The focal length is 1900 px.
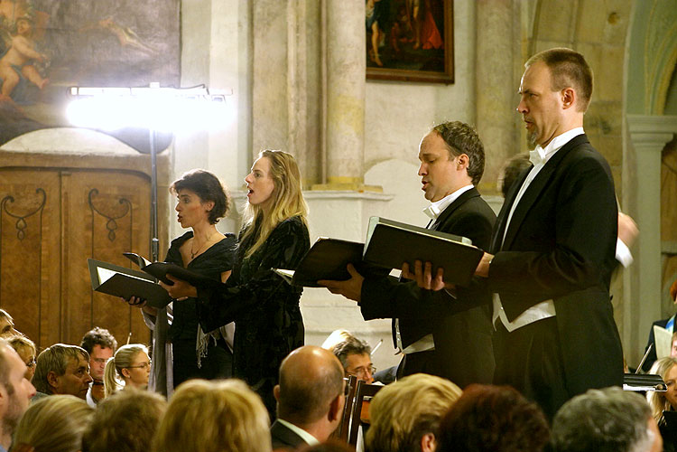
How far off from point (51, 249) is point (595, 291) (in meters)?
11.3

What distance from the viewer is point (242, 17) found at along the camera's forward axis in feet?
53.1

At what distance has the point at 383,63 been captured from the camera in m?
16.9

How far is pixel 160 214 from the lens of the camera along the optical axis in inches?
647

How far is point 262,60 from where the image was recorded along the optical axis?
52.5 feet

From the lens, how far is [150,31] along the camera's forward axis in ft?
53.4

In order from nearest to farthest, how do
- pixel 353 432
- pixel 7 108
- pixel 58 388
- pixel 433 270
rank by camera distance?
pixel 433 270 < pixel 353 432 < pixel 58 388 < pixel 7 108

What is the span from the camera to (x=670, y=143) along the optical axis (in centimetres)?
1836

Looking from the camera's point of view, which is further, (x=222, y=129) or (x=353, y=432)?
(x=222, y=129)

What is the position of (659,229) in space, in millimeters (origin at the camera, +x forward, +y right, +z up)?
(18133, 3065, -30)

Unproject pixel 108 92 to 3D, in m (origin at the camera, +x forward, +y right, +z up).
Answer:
(14.29, -1.73, 1.00)

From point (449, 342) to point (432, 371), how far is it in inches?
5.1

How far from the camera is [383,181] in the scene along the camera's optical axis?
16760 mm

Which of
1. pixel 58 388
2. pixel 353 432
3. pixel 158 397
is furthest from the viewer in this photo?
pixel 58 388

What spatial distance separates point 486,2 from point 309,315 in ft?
11.9

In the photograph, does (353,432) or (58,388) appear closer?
(353,432)

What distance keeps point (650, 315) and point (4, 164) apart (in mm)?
6285

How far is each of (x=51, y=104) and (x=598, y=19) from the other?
17.3 feet

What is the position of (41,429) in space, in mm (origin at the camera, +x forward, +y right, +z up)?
(4580, -718, -491)

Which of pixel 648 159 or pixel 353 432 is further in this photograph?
pixel 648 159

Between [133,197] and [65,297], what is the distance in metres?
1.10

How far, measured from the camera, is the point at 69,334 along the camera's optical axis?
16.1 meters

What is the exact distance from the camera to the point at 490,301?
636 centimetres
